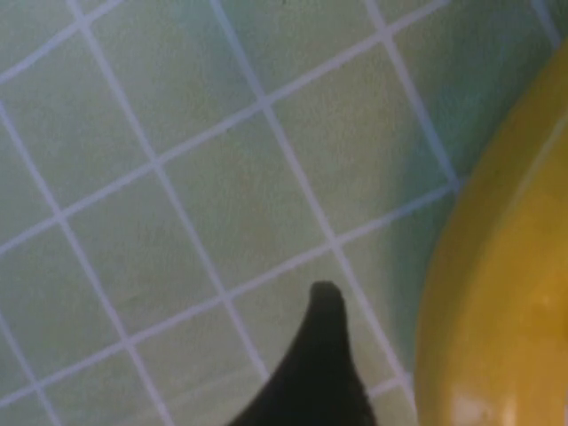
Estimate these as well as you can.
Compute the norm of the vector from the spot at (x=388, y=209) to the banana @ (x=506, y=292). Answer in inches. About 2.1 inches apart.
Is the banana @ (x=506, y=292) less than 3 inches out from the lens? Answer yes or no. no
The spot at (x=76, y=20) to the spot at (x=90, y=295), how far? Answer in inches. Around 4.0 inches, point to point.
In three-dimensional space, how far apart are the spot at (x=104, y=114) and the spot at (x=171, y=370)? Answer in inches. Looks like 3.9 inches.
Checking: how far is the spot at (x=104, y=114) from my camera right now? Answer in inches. Approximately 7.7 inches.
